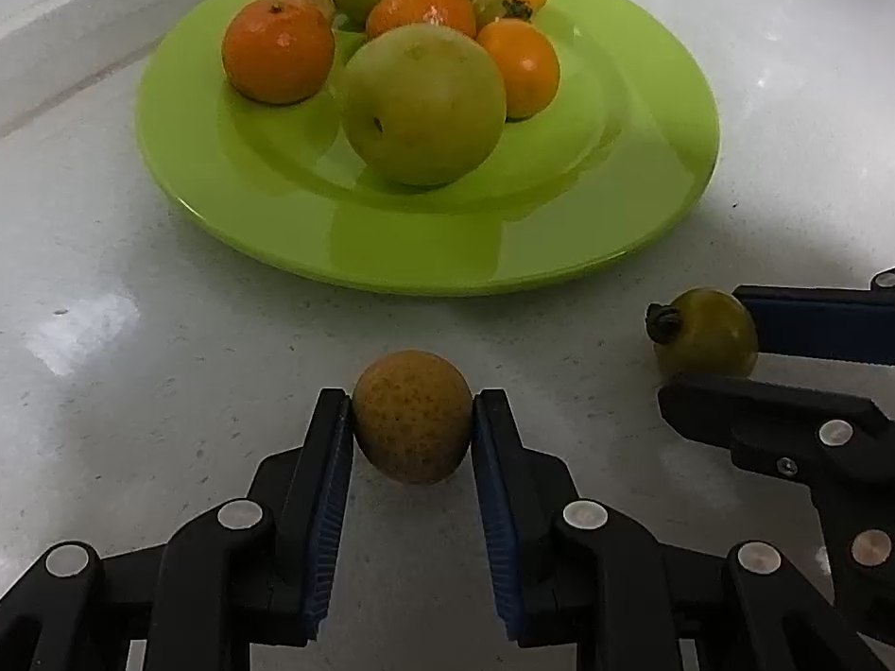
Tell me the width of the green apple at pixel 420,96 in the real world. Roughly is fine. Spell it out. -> forty-nine millimetres
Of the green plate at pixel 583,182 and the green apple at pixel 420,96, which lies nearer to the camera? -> the green apple
